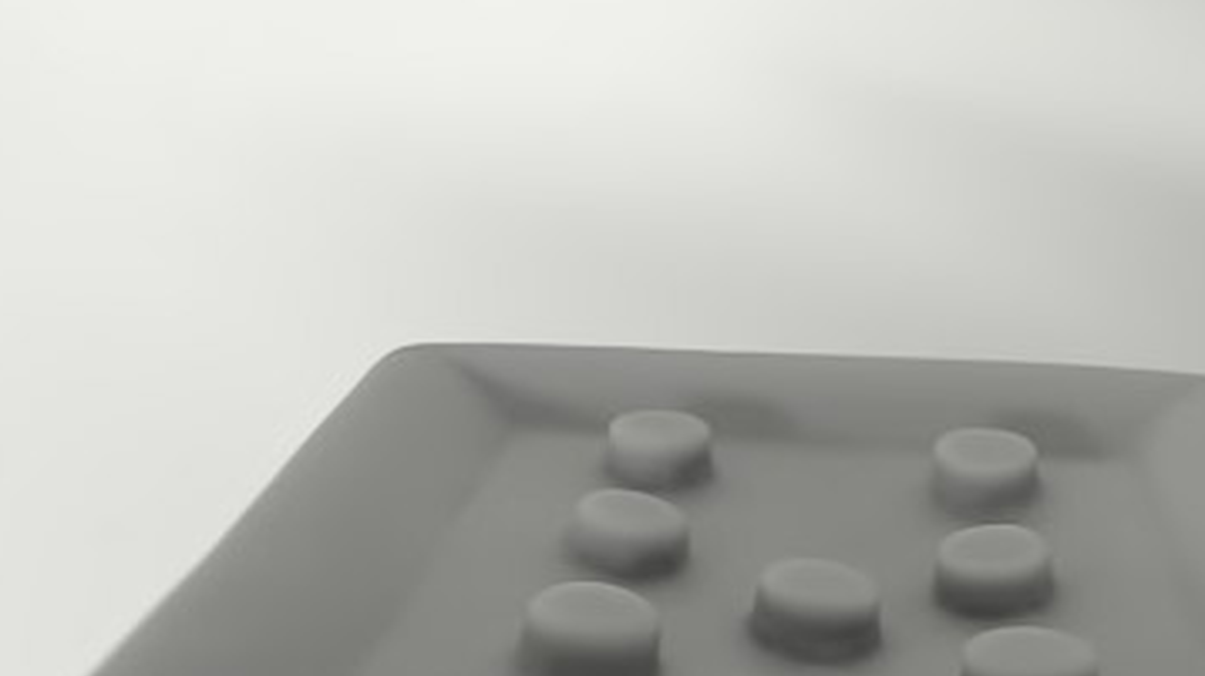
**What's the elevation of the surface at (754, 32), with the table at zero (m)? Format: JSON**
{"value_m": 0.00}

